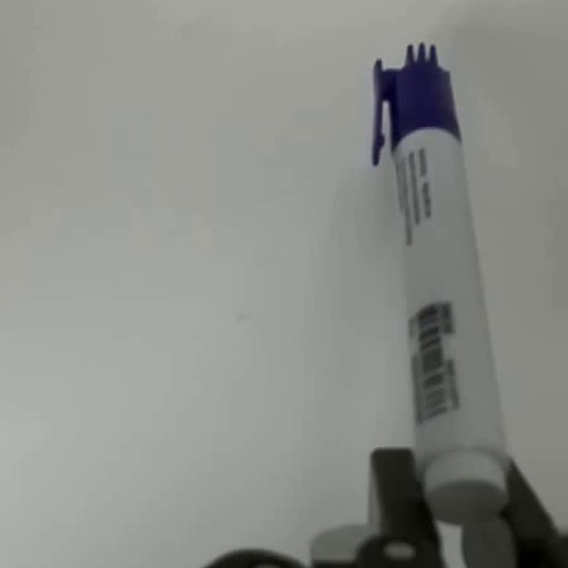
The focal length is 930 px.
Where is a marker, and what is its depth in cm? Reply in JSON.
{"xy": [462, 459], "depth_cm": 14.8}
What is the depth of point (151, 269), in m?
0.272
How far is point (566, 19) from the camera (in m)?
0.250
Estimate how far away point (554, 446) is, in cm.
27.5
